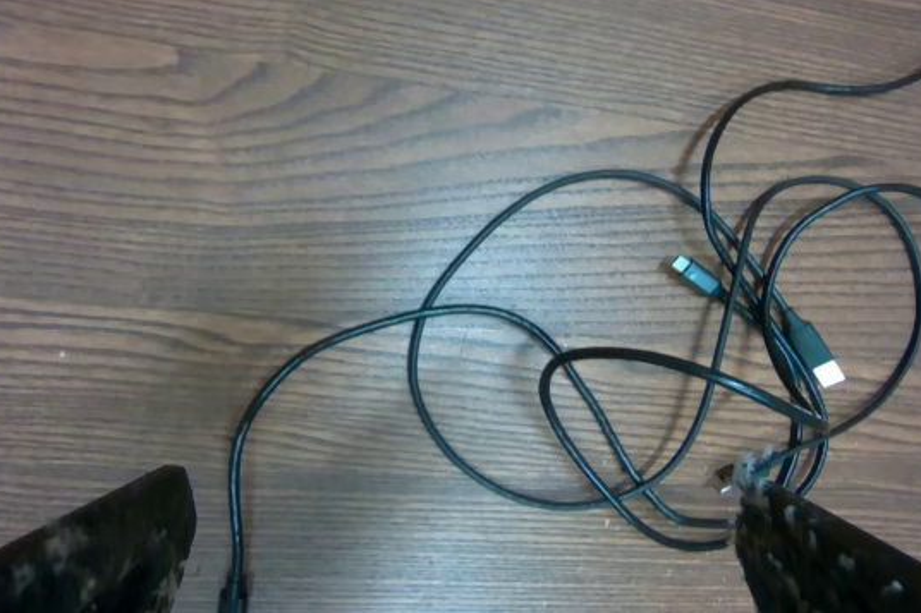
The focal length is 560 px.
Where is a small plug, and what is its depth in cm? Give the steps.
Pixel: (696, 275)
Endpoints: (675, 258), (722, 295)
Apparent size = sqrt((722 - 675)^2 + (295 - 258)^2) = 60 px
True size: about 3.4 cm
Depth = focal length * true size / apparent size = 560 * 3.4 / 60 = 31.7 cm
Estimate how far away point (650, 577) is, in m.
0.292
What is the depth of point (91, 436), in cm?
24.6
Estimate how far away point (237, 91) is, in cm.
26.3
